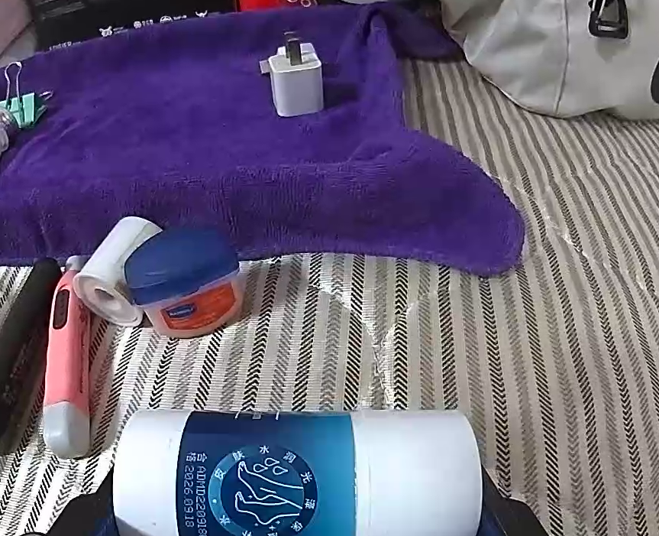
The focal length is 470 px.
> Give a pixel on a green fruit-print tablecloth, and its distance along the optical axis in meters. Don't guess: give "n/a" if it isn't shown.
n/a
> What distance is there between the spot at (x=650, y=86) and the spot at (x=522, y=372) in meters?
0.220 metres
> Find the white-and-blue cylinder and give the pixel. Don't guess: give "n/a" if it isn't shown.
(x=298, y=486)
